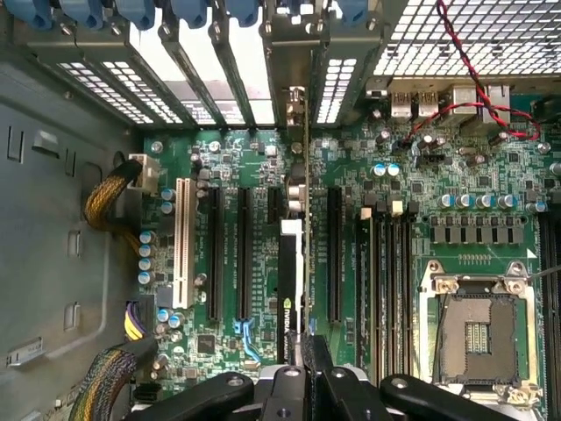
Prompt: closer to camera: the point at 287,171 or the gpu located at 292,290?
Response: The gpu located at 292,290.

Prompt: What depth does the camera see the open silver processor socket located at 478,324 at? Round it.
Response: Roughly 23 centimeters.

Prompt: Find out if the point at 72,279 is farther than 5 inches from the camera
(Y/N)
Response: Y.

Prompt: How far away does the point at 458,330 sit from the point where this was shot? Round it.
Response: Roughly 23 centimeters.

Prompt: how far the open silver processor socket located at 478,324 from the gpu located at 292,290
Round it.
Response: Roughly 14 centimeters.

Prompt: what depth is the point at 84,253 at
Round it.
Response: Roughly 19 centimeters.

